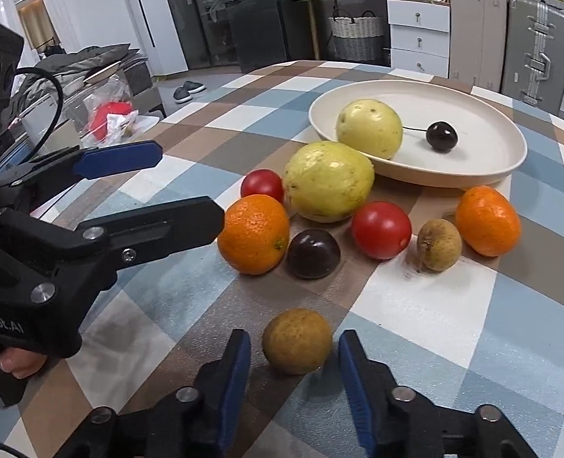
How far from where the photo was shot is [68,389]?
0.411ft

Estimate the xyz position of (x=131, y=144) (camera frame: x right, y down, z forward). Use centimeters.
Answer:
(-9.8, -5.8, 17.1)

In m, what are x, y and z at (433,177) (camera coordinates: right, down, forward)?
(0.095, -0.035, 0.169)

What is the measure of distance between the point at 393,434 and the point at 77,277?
0.300 feet

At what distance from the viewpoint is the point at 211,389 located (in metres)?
0.077

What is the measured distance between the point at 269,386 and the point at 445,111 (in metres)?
0.310

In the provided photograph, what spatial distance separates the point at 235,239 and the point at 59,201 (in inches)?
12.22

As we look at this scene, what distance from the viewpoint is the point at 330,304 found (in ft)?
0.470

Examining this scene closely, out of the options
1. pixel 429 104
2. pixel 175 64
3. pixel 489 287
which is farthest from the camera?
pixel 175 64

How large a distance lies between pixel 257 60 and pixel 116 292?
7.517 ft

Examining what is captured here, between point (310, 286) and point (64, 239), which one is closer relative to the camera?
point (64, 239)

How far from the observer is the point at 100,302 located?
0.170 meters

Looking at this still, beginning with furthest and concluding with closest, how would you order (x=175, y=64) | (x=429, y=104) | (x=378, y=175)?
(x=175, y=64) > (x=429, y=104) > (x=378, y=175)

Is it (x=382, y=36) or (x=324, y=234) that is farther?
(x=382, y=36)

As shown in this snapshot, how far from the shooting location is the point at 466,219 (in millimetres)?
138

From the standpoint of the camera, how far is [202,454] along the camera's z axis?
5.8cm

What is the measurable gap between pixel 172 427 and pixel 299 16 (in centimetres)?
221.4

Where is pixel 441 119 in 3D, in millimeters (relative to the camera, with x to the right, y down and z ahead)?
(163, -120, 264)

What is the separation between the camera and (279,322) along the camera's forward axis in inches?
4.53

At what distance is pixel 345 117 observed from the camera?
0.193 meters

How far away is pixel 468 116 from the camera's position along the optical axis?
25.4cm

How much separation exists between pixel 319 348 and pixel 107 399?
0.119 m

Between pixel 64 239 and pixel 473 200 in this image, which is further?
pixel 473 200
